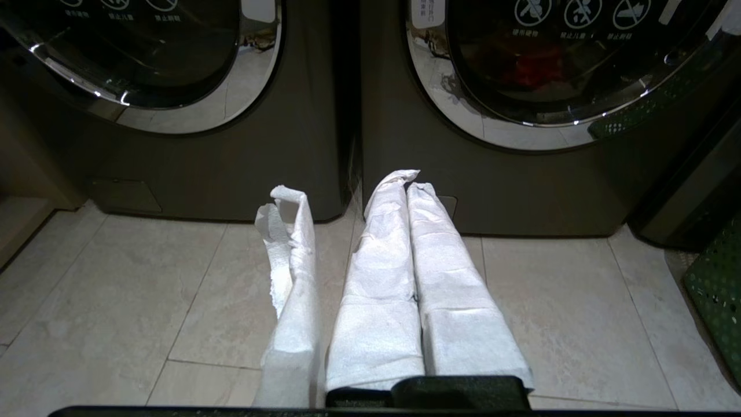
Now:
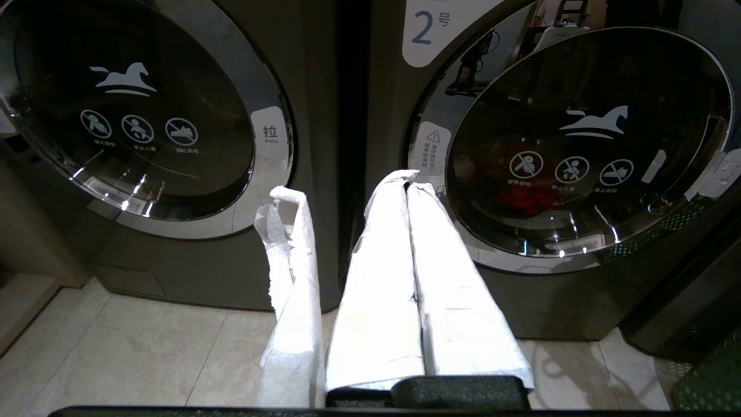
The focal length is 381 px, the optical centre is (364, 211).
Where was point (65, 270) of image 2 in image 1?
[58, 191]
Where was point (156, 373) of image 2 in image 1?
[157, 283]
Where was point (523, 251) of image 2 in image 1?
[531, 123]
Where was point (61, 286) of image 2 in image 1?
[55, 209]
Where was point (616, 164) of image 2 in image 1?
[631, 0]
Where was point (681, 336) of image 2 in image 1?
[694, 222]
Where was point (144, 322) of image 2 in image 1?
[142, 238]
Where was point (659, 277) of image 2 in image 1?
[673, 151]
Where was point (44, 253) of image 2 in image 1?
[32, 168]
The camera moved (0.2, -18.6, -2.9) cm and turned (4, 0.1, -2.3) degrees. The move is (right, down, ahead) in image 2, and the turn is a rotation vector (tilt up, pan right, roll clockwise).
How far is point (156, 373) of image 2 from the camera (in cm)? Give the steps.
Same point in image 1: (157, 283)
Lens distortion: small
With the camera's turn undone = (157, 283) rotated by (-4, -0.1, 2.3) degrees = (150, 302)
Shift in y = 302 - 373 = -71 px
Pixels from centre = 302 - 211 = 91 px
Depth = (focal length × move down - pixels from centre × move ahead) / shift = (381 × (-18.6) - 91 × (-2.9)) / (-71) = (-7086.6 - (-263.9)) / (-71) = -6822.7 / (-71) = 96.1 cm
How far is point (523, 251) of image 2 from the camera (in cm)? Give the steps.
Same point in image 1: (531, 123)
Lens distortion: small
With the camera's turn undone = (531, 123) rotated by (-4, -0.1, 2.3) degrees = (531, 157)
Shift in y = 157 - 251 = -94 px
Pixels from centre = 157 - 211 = -54 px
Depth = (focal length × move down - pixels from centre × move ahead) / shift = (381 × (-18.6) - (-54) × (-2.9)) / (-94) = (-7086.6 - 156.6) / (-94) = -7243.2 / (-94) = 77.1 cm
